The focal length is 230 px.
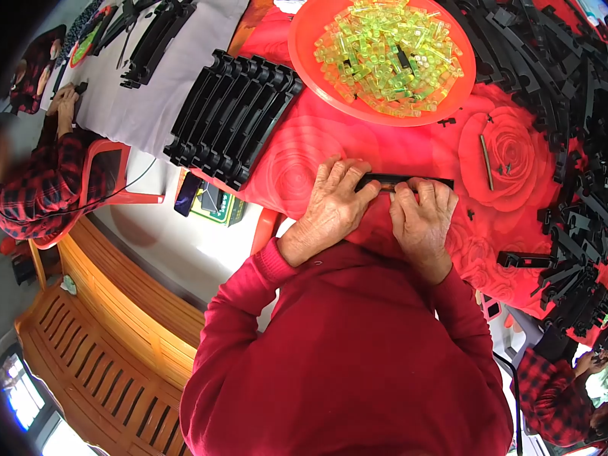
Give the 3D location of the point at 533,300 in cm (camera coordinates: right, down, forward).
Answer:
(55.1, 17.3, 33.9)

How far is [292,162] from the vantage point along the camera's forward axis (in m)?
0.337

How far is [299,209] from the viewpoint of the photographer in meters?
0.354

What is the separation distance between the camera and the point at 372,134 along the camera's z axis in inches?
12.30

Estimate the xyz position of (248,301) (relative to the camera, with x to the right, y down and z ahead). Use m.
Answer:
(-0.081, 0.104, 0.320)

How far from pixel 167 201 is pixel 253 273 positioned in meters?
0.936

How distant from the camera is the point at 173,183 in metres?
0.977

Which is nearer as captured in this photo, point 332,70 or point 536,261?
point 332,70

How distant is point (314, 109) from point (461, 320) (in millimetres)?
390

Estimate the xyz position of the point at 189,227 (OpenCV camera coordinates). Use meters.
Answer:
(-0.546, -0.008, 1.014)

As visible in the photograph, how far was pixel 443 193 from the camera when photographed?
0.837ft

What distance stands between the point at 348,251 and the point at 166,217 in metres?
1.014

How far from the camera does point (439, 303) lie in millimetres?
289

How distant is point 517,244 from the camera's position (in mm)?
323

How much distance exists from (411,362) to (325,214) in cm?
19.4

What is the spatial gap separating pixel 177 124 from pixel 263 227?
23.7cm

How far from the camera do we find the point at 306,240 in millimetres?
304

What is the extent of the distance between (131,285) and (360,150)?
1115 millimetres

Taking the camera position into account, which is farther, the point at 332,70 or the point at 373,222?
the point at 373,222

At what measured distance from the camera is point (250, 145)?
323 millimetres
